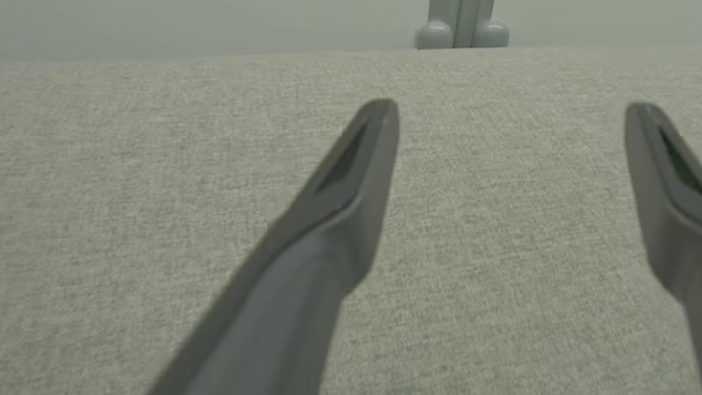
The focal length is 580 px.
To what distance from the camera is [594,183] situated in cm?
21.9

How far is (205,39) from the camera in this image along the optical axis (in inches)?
23.34

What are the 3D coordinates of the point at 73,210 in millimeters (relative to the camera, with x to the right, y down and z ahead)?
(-87, 3, 211)

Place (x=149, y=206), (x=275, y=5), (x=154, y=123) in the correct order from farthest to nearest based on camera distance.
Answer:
(x=275, y=5), (x=154, y=123), (x=149, y=206)

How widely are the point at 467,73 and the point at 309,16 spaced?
0.336 meters

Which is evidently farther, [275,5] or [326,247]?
[275,5]

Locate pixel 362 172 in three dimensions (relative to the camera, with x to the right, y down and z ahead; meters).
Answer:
(0.002, -0.004, 0.088)

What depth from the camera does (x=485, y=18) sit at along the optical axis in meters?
0.608

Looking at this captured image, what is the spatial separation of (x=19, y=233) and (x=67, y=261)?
2.1 cm

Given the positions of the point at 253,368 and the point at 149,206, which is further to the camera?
the point at 149,206

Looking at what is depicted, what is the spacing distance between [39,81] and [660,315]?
266 mm

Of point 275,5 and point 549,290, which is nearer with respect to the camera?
point 549,290

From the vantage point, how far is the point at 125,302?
184 mm

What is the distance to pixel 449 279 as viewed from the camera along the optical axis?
0.609 ft

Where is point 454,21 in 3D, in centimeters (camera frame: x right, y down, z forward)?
(11.0, -19.2, 60.8)

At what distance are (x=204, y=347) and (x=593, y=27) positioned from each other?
0.666m

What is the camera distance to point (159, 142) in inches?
9.42

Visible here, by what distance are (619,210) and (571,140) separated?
0.046m

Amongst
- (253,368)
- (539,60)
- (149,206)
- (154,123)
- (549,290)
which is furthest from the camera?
(539,60)

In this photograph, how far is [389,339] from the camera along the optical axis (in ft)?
0.563

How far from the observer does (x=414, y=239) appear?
7.78 inches

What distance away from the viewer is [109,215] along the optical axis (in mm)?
210

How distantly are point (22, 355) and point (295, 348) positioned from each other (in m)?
0.127
